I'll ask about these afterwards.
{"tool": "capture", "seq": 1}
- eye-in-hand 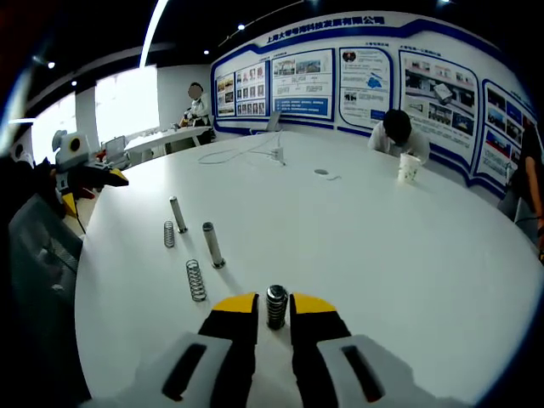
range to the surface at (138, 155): 194.3 centimetres
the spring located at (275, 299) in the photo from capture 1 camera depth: 10.8 centimetres
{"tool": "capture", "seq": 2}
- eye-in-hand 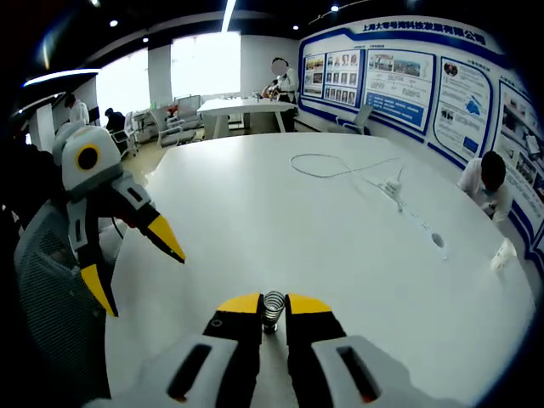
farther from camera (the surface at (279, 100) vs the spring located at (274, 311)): The surface at (279, 100)
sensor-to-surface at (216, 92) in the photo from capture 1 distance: 376.8 centimetres
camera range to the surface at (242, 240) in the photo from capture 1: 24.0 centimetres
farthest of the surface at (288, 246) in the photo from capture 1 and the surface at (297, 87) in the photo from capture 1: The surface at (297, 87) in the photo from capture 1
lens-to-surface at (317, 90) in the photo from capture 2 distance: 320.0 centimetres
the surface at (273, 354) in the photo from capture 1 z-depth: 11.4 centimetres
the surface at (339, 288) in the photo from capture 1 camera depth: 17.1 centimetres
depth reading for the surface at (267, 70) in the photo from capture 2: 347.5 centimetres
